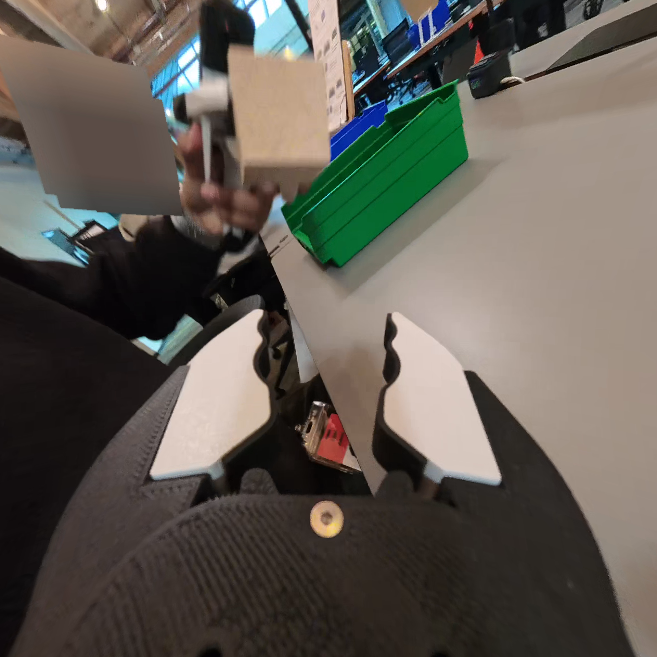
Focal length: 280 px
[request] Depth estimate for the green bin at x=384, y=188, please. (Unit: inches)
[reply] Roughly 16.1 in.
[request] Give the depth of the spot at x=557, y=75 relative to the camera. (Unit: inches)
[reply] Roughly 17.4 in.
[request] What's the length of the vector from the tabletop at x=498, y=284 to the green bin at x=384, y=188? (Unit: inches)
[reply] Roughly 9.7 in.
